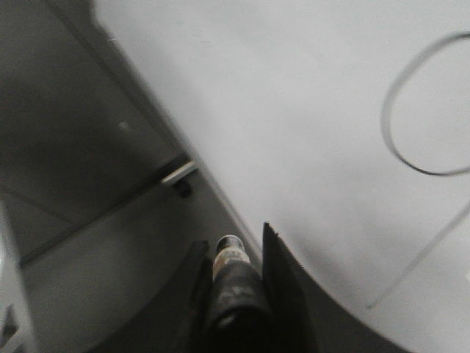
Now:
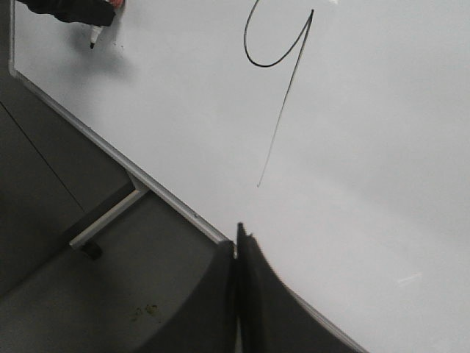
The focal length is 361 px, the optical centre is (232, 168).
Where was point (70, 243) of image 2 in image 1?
[164, 180]
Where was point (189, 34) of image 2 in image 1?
[306, 64]
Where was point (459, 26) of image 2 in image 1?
out of view
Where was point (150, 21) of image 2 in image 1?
[254, 24]
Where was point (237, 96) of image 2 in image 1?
[361, 182]
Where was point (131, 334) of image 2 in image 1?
hidden
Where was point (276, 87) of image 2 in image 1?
[432, 205]
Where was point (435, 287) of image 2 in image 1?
out of view
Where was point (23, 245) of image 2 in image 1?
[122, 177]
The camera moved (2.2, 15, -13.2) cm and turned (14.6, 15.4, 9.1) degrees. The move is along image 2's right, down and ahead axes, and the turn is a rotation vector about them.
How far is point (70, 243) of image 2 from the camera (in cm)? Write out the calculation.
In image 1: (164, 180)
Lens distortion: small
Corrected for the turn = (164, 180) rotated by (-14.6, -15.4, -9.1) degrees = (60, 302)
Parallax in y = 302 − 243 = 59 px
Pixels from centre = 302 − 168 = 134 px
Depth = (focal length × move down − pixels from centre × move ahead) / parallax = (361 × 15 − 134 × (-13.2)) / 59 = (5415 − (-1768.8)) / 59 = 7183.8 / 59 = 121.8 cm
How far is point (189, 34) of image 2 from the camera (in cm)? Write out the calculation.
In image 1: (306, 64)
Lens distortion: small
Corrected for the turn = (306, 64) rotated by (-14.6, -15.4, -9.1) degrees = (198, 157)
Parallax in y = 157 − 34 = 123 px
Pixels from centre = 157 − 168 = -11 px
Depth = (focal length × move down − pixels from centre × move ahead) / parallax = (361 × 15 − (-11) × (-13.2)) / 123 = (5415 − 145.2) / 123 = 5269.8 / 123 = 42.8 cm
